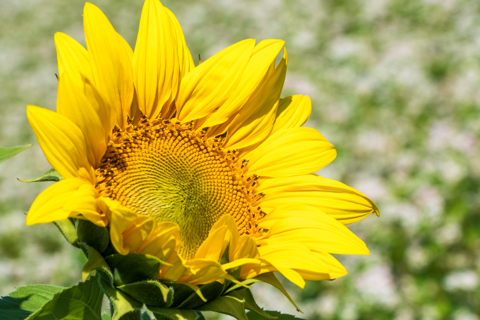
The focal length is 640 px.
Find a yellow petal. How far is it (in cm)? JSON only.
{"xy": [109, 62], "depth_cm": 32.8}
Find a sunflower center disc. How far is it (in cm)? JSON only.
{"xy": [176, 180], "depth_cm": 35.2}
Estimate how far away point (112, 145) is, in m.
0.346
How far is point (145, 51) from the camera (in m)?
0.349
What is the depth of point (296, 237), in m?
0.341
